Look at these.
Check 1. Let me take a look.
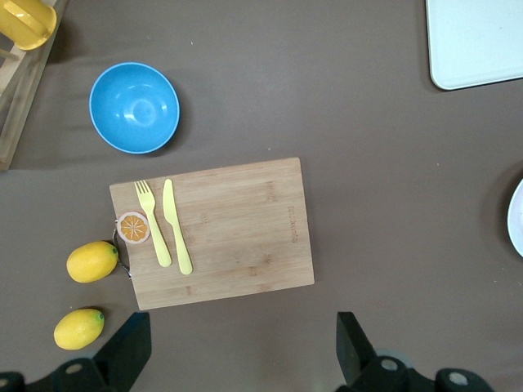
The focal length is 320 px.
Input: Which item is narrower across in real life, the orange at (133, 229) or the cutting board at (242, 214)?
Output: orange
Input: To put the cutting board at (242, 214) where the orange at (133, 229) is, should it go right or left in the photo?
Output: left
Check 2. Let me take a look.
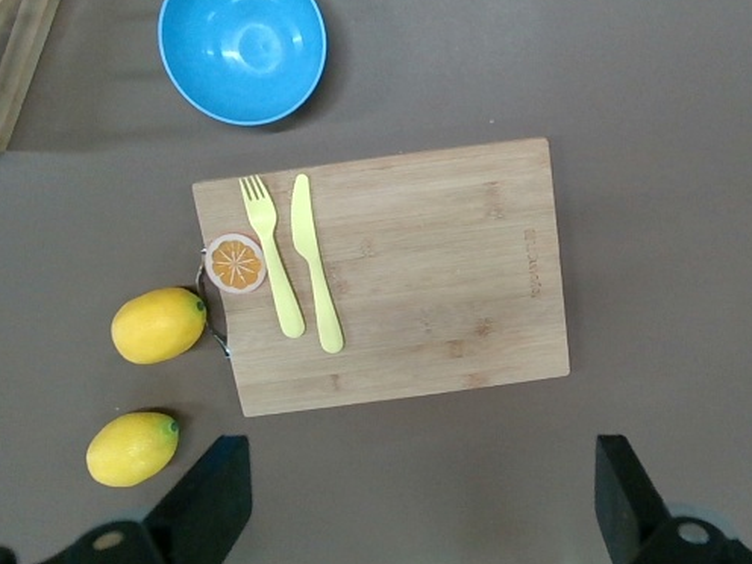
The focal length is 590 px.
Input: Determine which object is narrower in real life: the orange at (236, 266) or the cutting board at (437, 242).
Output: orange
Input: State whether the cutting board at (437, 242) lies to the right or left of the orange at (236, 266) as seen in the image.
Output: right
